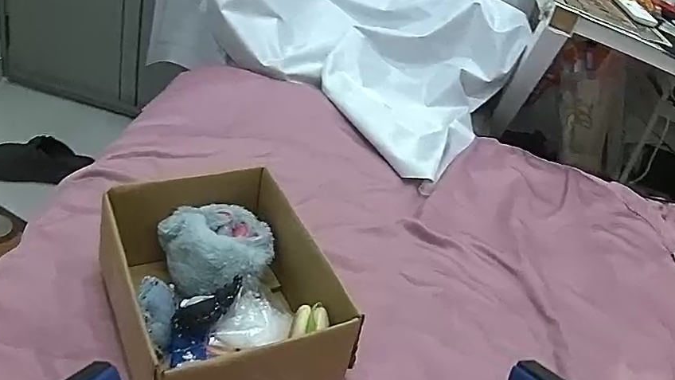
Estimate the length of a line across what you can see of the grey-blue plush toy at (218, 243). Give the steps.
True span ~ 9.4 cm
Edges: (166, 260), (268, 227)
Span in the image = sqrt((268 - 166)**2 + (260 - 227)**2) = 107 px
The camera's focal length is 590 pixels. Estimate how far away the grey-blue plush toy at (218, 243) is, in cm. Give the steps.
Distance from the camera = focal length * true span / span in the image = 590 * 9.4 / 107 = 51.8 cm
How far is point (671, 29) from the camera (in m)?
0.86
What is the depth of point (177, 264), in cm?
50.3
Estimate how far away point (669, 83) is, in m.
1.02
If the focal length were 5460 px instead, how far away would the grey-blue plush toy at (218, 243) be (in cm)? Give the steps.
Distance from the camera = focal length * true span / span in the image = 5460 * 9.4 / 107 = 479.7 cm
